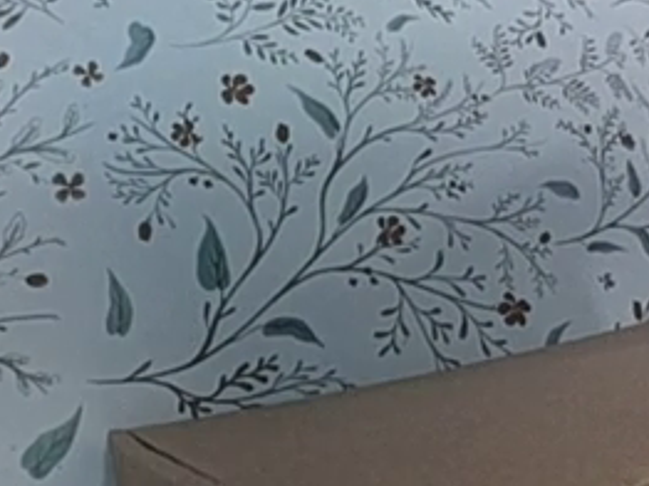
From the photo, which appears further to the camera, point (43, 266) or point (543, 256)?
point (543, 256)

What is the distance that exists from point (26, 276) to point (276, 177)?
4.71 inches

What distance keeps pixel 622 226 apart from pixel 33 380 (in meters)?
0.324

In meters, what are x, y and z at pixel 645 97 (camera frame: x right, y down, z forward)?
(0.205, -0.092, 0.508)

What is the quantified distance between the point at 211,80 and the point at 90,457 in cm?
17.6

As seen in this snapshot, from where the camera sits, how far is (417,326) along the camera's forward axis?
37.7 centimetres

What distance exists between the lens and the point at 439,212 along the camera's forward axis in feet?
1.327

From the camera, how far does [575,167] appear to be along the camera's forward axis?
0.456 metres

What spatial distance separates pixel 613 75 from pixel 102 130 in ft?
1.054

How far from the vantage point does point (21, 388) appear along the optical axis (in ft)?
0.968

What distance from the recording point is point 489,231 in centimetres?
41.3

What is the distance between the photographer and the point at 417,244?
392 mm

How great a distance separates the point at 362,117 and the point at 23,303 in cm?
18.5

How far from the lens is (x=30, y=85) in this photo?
338 millimetres

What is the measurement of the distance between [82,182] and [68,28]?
75mm

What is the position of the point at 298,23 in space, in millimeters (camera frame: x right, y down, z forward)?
(-13, -109, 409)

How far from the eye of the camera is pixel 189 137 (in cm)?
36.2

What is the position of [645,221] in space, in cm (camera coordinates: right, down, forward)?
(18.6, -1.2, 46.7)

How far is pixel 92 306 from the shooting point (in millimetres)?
318
